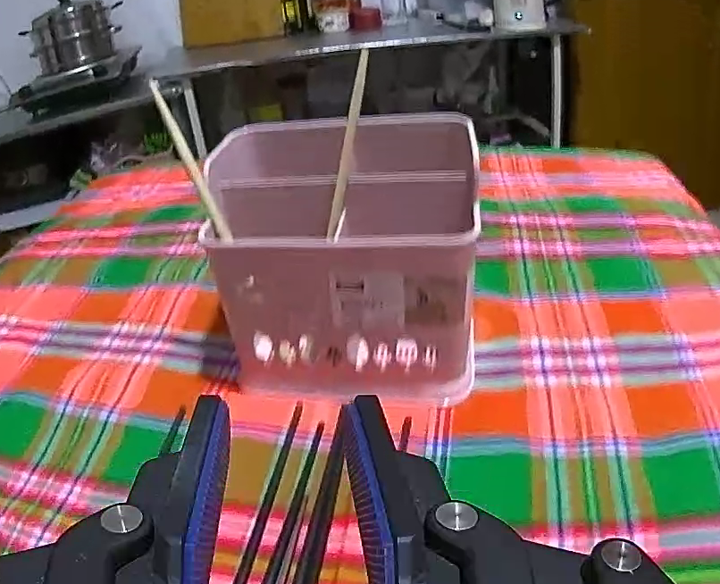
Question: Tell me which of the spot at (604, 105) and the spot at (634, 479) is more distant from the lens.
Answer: spot at (604, 105)

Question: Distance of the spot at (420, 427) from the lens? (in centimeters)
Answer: 30.7

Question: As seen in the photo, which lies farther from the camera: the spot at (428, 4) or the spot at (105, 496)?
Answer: spot at (428, 4)

